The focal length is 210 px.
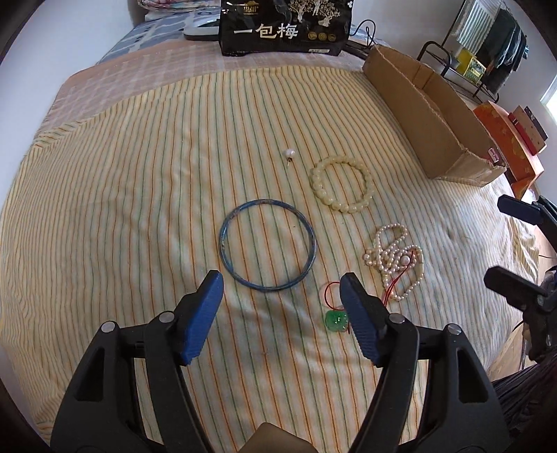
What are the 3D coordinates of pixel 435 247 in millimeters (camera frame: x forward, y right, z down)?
(171, 154, 27)

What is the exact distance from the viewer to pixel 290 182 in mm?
175

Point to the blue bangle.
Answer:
(268,244)

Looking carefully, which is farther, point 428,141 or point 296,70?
point 296,70

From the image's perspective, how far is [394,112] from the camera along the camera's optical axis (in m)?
0.241

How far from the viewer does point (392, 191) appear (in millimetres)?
189

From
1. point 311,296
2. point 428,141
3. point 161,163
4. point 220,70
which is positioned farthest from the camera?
point 220,70

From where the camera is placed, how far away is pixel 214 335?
123mm

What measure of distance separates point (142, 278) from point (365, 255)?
170 mm

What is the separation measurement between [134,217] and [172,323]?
11.7 cm

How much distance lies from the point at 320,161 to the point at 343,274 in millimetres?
99

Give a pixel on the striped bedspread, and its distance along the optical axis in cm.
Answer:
(139, 174), 16.1 cm

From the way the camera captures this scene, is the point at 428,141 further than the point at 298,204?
Yes

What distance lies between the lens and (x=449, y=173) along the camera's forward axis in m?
0.183

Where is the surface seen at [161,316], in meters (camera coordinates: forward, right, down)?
(0.071, -0.048, 0.039)

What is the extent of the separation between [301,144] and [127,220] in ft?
0.560

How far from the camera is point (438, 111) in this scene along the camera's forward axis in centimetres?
28.5

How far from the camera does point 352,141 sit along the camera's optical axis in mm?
206

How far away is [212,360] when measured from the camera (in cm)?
11.6
